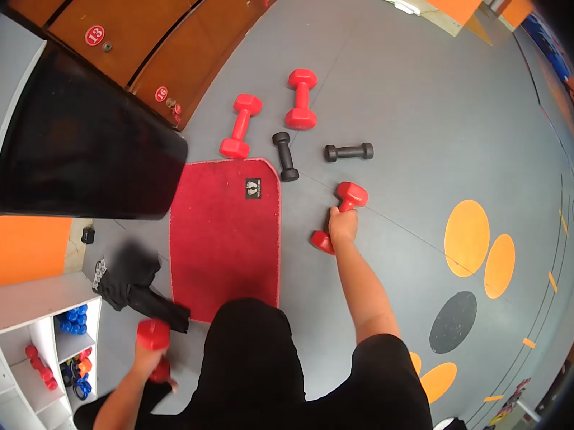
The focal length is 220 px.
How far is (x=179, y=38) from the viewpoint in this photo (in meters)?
0.420

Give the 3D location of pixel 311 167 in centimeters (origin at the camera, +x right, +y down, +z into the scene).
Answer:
(7.9, -15.0, 68.0)

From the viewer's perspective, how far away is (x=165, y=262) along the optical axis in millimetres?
676

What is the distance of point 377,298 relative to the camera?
1.171 feet

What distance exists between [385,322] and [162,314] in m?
0.729

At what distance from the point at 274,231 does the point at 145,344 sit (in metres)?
0.482

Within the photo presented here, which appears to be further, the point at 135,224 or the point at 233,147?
the point at 135,224

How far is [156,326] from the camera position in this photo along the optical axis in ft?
1.335

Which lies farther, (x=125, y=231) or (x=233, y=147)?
(x=125, y=231)

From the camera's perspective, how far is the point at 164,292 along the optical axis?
0.680 meters

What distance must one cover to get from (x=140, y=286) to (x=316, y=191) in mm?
711

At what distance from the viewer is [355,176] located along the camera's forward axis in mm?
672

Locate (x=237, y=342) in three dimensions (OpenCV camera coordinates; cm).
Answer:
(-9.3, 25.6, 37.9)

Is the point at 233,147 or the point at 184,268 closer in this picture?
the point at 233,147

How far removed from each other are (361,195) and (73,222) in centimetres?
110.7

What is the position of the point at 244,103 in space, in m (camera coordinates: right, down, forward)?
(-0.126, -0.345, 0.608)

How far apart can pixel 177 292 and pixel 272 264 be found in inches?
14.04

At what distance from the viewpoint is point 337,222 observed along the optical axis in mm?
562

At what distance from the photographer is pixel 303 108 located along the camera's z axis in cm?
60.7

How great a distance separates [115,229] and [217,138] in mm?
561

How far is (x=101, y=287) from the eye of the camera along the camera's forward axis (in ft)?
1.997
